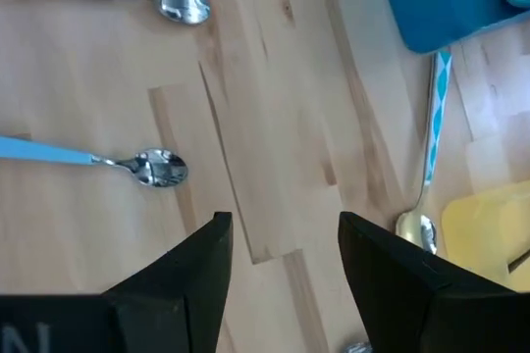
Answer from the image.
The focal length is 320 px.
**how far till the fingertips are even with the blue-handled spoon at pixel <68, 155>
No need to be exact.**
5 in

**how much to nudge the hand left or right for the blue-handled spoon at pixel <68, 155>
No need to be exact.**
Left 6 in

